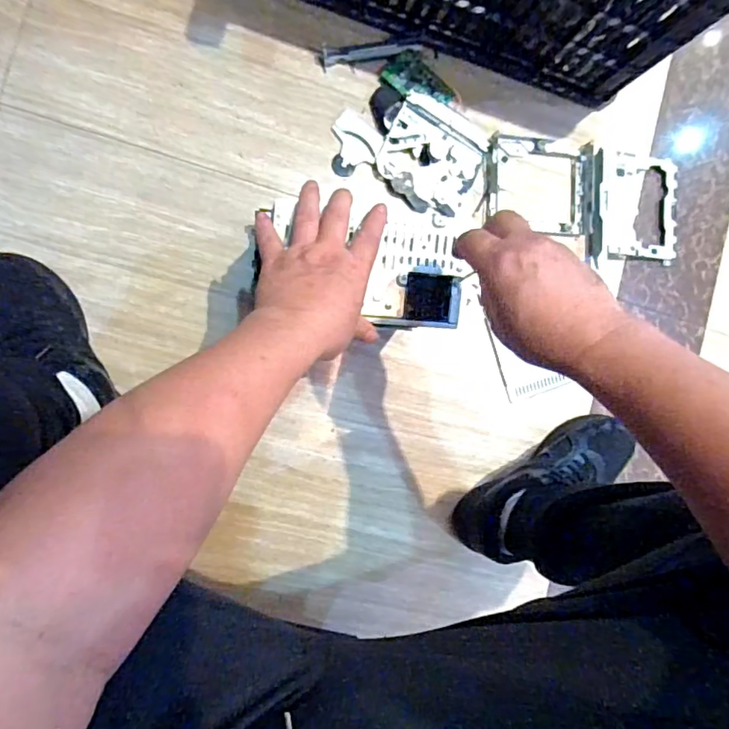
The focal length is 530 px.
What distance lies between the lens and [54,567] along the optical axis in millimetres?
196

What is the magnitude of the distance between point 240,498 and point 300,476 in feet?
0.254

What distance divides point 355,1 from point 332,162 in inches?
7.97

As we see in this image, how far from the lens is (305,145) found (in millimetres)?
671

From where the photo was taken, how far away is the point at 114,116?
0.640 metres

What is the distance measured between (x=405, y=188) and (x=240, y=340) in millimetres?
429

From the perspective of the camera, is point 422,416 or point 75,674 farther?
point 422,416

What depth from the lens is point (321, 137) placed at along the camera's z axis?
2.213ft

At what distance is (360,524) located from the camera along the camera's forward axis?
0.673 meters

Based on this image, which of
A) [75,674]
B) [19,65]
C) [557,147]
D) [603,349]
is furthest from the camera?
[557,147]

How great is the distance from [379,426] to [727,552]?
447 mm

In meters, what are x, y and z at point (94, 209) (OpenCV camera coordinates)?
(-0.322, -0.185, 0.631)

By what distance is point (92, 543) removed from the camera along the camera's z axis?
20.7cm

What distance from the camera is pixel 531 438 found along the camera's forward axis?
28.35 inches

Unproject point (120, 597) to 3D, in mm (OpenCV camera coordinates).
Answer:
(-101, 96, 218)

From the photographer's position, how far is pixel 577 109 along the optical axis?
0.739 m

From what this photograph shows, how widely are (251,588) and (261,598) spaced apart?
1.8 cm

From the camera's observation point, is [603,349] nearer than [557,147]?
Yes

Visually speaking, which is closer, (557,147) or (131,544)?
(131,544)

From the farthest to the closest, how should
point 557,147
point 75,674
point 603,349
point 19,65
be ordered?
point 557,147
point 19,65
point 603,349
point 75,674

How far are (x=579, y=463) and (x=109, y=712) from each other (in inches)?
21.71

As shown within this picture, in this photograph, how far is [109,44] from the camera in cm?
64.0

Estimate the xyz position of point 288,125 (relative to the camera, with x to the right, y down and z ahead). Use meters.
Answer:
(-0.096, -0.302, 0.668)
